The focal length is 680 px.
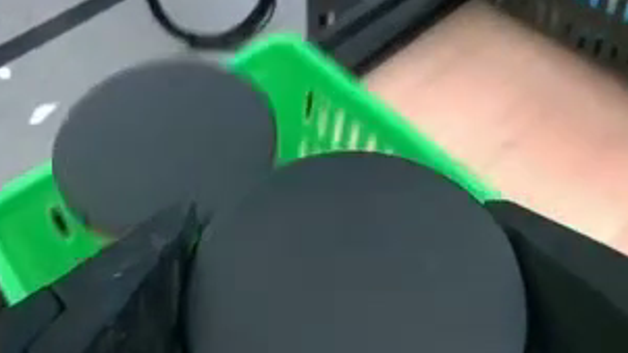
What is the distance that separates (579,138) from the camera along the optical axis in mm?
266

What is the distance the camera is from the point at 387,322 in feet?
0.281

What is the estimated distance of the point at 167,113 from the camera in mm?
134

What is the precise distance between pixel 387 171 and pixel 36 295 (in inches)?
1.90

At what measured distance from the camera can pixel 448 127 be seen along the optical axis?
0.270m

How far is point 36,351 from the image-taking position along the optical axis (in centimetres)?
6.1

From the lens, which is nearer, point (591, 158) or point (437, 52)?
point (591, 158)

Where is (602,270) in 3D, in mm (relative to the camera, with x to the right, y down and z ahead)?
(33, 11, 82)

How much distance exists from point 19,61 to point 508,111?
142.9 centimetres

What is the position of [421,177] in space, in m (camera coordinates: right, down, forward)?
(0.015, 0.000, 0.095)

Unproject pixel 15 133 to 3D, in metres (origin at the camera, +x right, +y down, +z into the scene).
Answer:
(-0.611, -0.087, 1.341)

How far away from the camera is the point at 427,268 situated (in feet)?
0.291

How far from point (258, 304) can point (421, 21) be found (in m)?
0.231

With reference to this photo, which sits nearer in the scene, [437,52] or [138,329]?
[138,329]

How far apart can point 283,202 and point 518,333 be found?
0.034 m

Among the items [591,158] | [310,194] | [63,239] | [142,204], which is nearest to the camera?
[310,194]

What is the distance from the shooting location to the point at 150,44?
4.896 ft

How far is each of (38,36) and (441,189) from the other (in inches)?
63.19

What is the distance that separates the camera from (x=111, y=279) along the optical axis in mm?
76

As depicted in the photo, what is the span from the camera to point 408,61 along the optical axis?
0.956 ft

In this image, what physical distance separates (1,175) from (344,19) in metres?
1.181

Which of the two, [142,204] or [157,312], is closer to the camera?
[157,312]

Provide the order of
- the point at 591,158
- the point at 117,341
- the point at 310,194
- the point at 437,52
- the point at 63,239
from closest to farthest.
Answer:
the point at 117,341 → the point at 310,194 → the point at 63,239 → the point at 591,158 → the point at 437,52
